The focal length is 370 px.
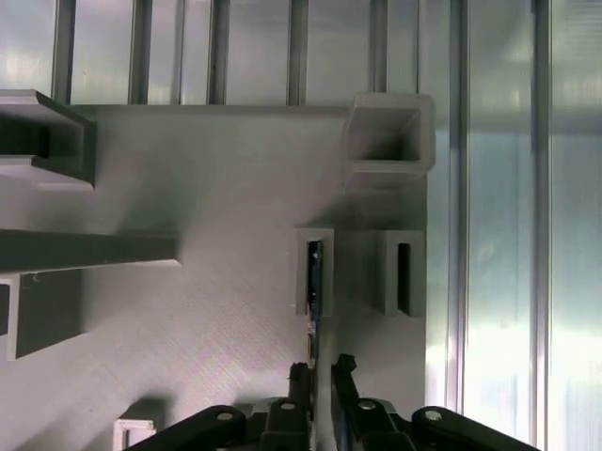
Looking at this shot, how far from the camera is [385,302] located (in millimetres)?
148

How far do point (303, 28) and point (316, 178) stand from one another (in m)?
0.078

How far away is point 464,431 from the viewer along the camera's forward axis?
97mm

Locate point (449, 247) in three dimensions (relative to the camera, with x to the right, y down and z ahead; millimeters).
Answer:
(72, 8, 178)

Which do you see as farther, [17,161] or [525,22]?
[525,22]

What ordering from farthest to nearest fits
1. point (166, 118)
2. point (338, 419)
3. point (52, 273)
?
point (166, 118), point (52, 273), point (338, 419)

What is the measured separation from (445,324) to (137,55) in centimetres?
20.2

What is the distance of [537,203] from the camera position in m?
0.177

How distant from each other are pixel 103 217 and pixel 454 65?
0.613 ft

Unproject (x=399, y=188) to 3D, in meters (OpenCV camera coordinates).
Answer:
(0.046, -0.020, 0.173)

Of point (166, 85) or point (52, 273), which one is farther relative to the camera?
point (166, 85)

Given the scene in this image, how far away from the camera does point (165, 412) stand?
174 millimetres

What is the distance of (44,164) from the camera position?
14.6 centimetres

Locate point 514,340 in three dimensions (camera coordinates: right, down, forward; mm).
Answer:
(102, 52, 175)

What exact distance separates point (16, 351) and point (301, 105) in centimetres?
15.5

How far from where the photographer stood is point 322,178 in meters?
0.176

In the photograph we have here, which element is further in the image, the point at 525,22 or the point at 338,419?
the point at 525,22

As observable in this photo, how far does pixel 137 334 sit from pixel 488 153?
7.44 inches

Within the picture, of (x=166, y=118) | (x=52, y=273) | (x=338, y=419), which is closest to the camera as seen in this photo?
(x=338, y=419)

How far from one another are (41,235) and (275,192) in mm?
103

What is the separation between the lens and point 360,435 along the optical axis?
0.093m

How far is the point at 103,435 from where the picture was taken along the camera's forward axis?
0.175 metres

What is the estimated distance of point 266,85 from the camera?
0.601ft
